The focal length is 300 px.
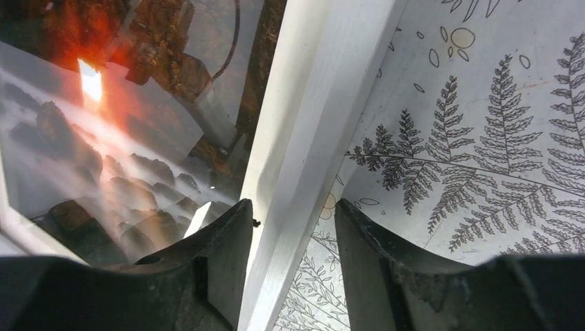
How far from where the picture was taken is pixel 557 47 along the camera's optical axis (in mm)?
98

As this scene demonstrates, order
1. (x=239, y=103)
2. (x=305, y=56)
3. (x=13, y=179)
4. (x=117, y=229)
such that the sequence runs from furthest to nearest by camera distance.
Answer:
(x=13, y=179)
(x=117, y=229)
(x=239, y=103)
(x=305, y=56)

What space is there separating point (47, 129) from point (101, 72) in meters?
0.090

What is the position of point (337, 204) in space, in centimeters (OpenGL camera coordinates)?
(2.0, -1.7, -14.4)

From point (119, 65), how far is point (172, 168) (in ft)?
0.224

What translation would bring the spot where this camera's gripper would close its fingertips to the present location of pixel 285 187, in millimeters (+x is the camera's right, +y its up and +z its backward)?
(-4, 9, -3)

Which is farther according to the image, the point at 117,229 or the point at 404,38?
the point at 117,229

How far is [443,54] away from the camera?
112mm

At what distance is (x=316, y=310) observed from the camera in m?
0.184

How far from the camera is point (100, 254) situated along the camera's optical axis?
259mm

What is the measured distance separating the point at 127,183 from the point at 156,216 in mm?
32

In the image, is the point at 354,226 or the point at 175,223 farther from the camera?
the point at 175,223

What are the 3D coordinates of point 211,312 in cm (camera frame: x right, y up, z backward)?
(-2.2, -3.8, -7.9)

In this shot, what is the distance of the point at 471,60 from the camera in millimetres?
109

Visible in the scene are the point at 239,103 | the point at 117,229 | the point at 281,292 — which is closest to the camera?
the point at 239,103

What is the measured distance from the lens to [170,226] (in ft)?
0.685

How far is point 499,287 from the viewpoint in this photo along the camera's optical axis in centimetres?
3.5

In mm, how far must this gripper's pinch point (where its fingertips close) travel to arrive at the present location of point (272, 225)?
23

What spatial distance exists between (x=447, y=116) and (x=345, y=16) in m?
0.056

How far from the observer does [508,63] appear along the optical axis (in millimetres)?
105

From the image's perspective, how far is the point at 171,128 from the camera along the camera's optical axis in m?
0.177

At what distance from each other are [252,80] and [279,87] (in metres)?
0.016

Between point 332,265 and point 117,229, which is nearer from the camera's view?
point 332,265

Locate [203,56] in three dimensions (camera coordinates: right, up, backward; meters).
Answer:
(-0.046, 0.057, -0.151)

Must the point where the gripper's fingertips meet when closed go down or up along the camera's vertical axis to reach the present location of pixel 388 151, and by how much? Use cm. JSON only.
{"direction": "up", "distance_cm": 2.6}

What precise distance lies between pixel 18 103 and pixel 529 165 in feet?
1.112

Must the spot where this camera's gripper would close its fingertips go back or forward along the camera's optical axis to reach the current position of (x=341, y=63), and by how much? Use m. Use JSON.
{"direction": "back", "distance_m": 0.027}
